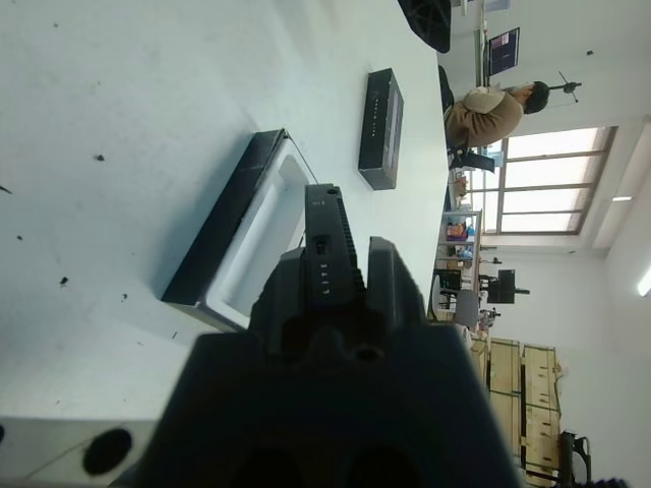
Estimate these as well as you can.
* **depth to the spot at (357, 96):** 11.9 inches
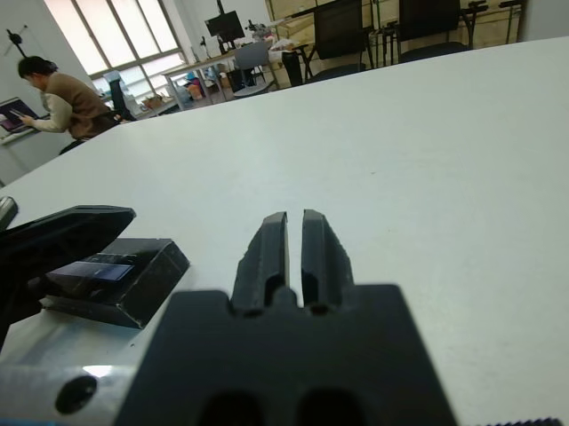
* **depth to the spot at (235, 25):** 148.6 inches
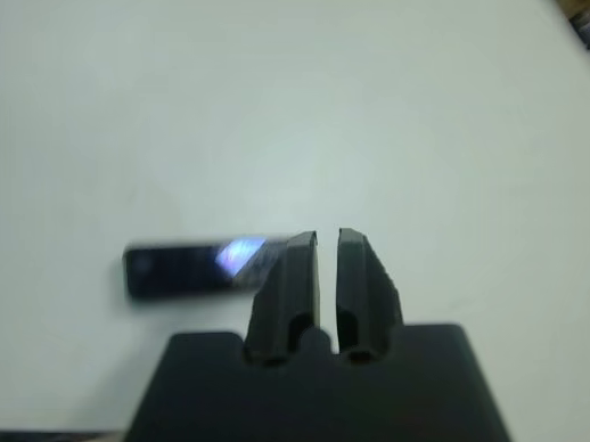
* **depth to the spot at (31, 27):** 7.1 inches
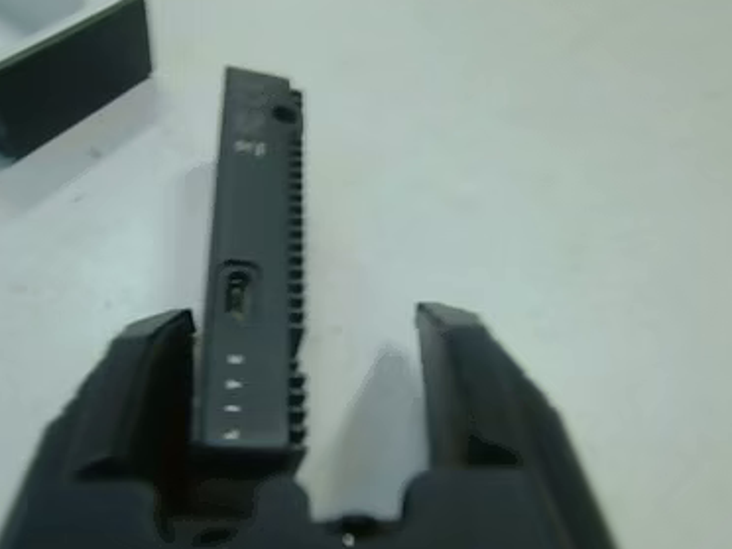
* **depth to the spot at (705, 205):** 6.8 inches
